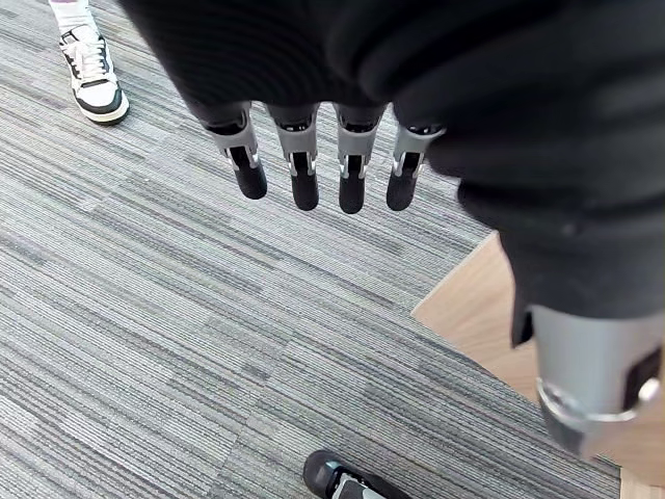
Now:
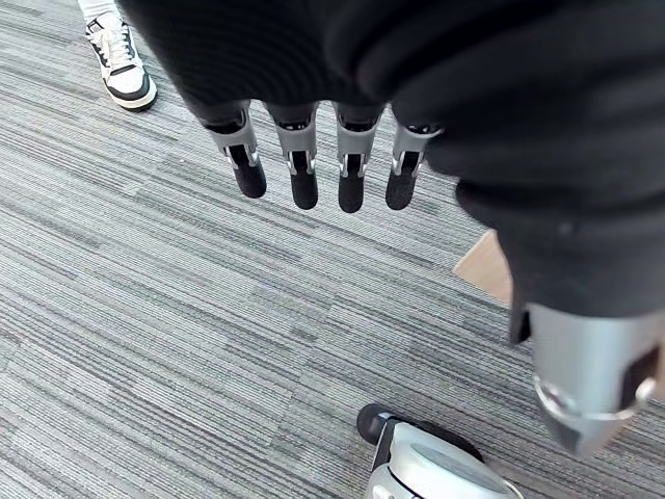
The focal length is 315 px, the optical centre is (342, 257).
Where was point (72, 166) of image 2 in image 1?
[26, 176]
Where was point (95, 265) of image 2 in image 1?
[36, 283]
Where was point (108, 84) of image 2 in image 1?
[77, 96]
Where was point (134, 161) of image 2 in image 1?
[95, 176]
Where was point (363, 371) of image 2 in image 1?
[314, 414]
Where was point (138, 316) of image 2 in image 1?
[77, 343]
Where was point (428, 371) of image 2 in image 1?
[381, 416]
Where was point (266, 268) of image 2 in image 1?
[223, 298]
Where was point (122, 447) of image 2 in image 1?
[42, 489]
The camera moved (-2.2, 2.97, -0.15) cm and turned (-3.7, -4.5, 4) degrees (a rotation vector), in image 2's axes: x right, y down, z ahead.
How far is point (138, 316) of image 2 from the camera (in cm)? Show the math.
In image 1: (77, 343)
Lens distortion: small
Without the rotation = (77, 343) rotated by (3.7, 4.5, -4) degrees = (126, 333)
Parallax in y = 333 − 316 = 17 px
Pixels from centre = 333 − 257 = 76 px
Depth = (focal length × move down − pixels from centre × move ahead) / parallax = (315 × 2.97 − 76 × (-0.15)) / 17 = (935.55 − (-11.4)) / 17 = 946.95 / 17 = 55.7 cm
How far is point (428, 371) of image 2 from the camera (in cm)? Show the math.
In image 1: (381, 416)
Lens distortion: small
Without the rotation = (381, 416) rotated by (3.7, 4.5, -4) degrees = (415, 389)
Parallax in y = 389 − 371 = 18 px
Pixels from centre = 389 − 257 = 132 px
Depth = (focal length × move down − pixels from centre × move ahead) / parallax = (315 × 2.97 − 132 × (-0.15)) / 18 = (935.55 − (-19.8)) / 18 = 955.35 / 18 = 53.1 cm
